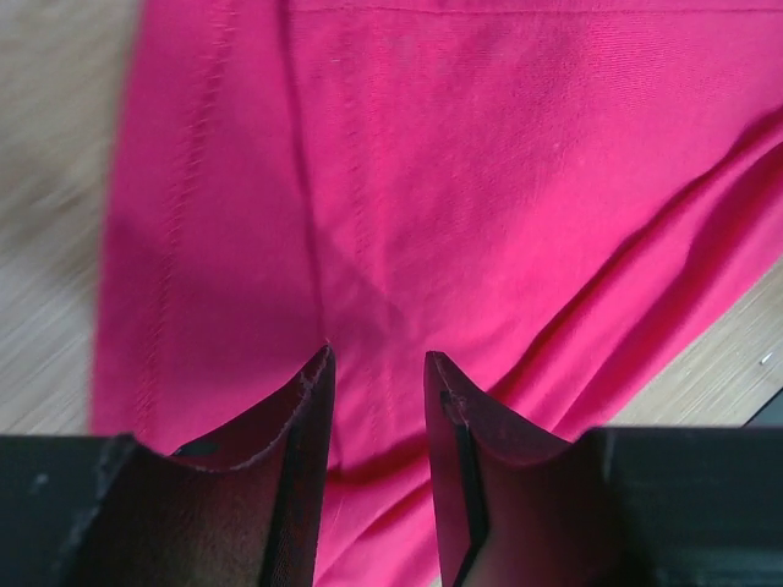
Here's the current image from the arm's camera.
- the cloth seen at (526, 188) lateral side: right
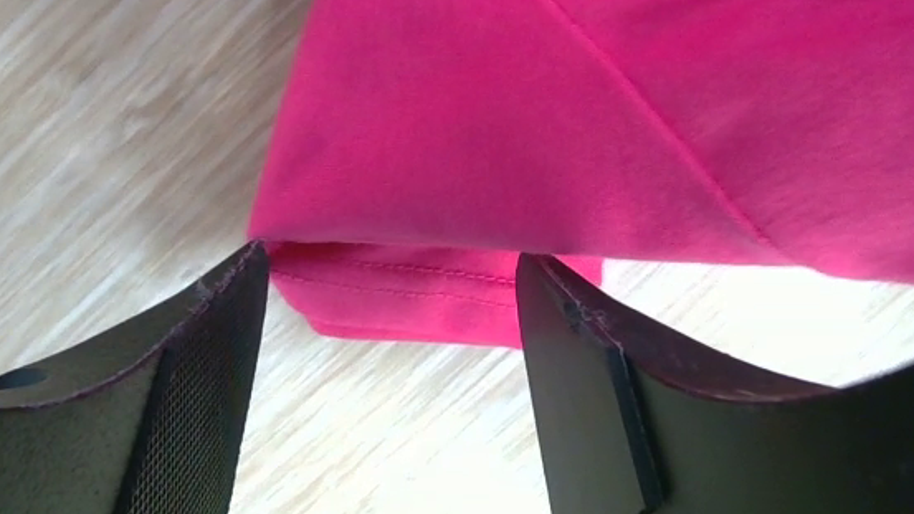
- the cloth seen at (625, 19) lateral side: right
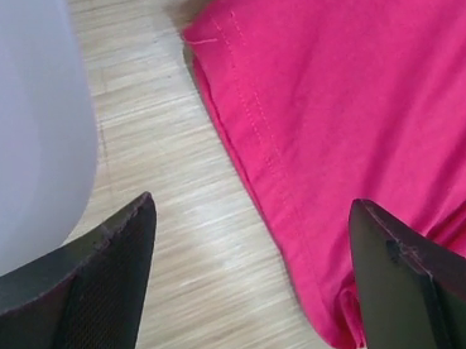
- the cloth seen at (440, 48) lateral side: right
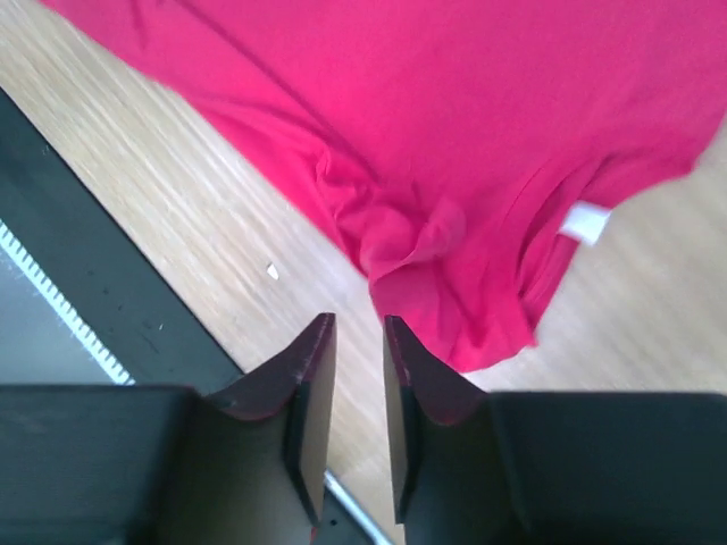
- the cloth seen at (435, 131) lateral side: right
